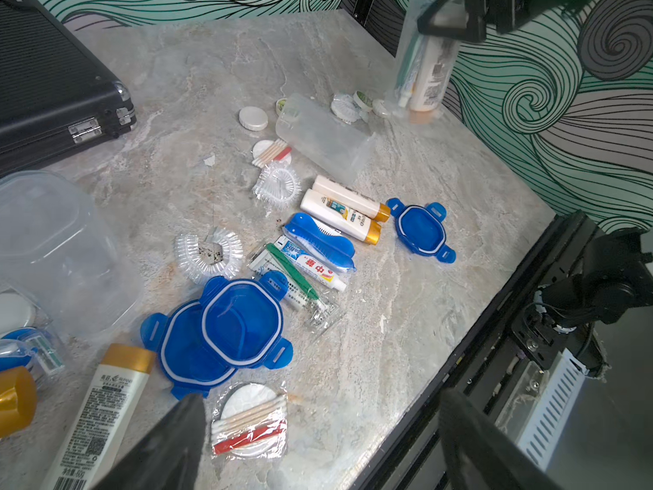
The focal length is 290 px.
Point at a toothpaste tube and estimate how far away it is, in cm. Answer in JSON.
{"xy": [311, 266], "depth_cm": 36.5}
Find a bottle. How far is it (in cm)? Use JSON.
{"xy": [340, 215], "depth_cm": 40.4}
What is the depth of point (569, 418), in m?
0.379
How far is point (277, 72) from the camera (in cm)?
54.5
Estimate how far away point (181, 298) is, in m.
0.315
